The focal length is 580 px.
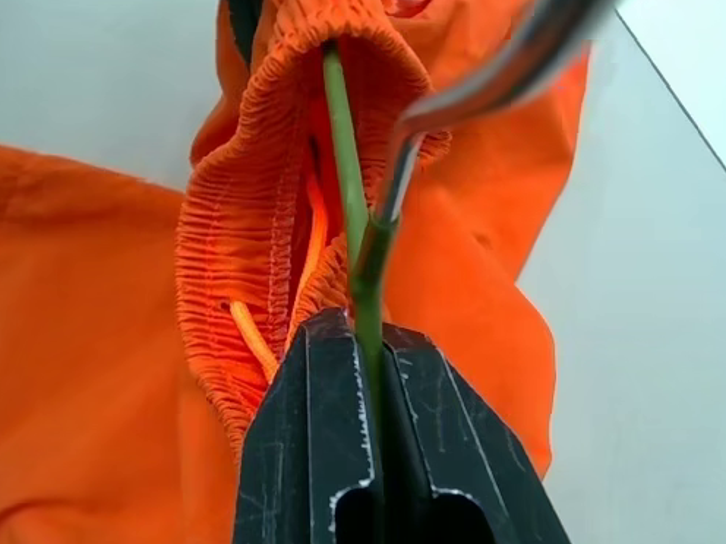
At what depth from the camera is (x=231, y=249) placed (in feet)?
0.452

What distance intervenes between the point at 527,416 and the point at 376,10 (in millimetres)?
157

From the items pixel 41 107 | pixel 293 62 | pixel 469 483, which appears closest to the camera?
pixel 469 483

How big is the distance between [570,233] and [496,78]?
0.241 m

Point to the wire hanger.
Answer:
(344, 135)

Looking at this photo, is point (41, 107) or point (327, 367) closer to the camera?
point (327, 367)

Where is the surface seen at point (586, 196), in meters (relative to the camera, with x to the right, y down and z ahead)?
(0.117, -0.039, 0.314)

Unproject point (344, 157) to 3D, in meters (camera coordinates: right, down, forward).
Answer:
(-0.003, -0.021, 0.104)

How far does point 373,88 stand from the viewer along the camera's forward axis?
0.123 meters

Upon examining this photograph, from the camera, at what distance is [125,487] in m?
0.186

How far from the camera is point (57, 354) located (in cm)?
20.6

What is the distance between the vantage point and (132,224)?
0.230 m

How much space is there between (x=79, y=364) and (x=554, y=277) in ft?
0.710

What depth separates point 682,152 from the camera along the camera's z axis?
1.123 feet

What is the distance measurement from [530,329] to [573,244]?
88 millimetres

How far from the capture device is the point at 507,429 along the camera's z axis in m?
0.067

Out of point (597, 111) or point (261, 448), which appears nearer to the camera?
point (261, 448)

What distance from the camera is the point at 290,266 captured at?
137 mm
